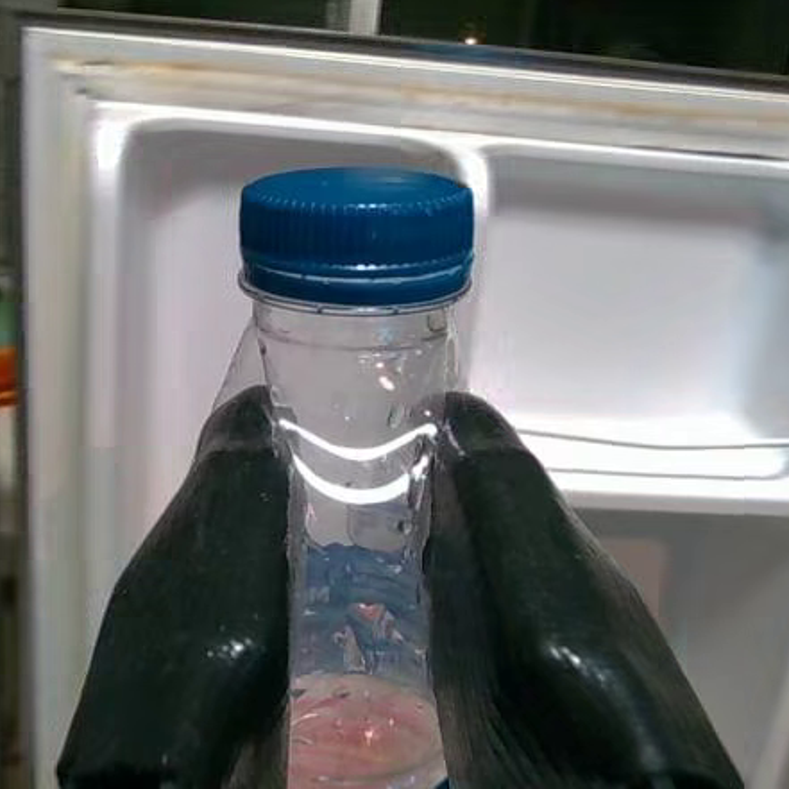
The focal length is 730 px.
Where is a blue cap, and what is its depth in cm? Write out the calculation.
Location: (356, 235)
Opposite edges: (240, 237), (473, 237)
Span in pixels = 473 − 240 = 233 px
True span ≈ 2.6 cm
Depth = focal length × true span ÷ span in pixels = 730 × 2.6 ÷ 233 = 8.1 cm
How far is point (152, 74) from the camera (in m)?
0.303
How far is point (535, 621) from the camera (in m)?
0.059
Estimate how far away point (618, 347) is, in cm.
34.1
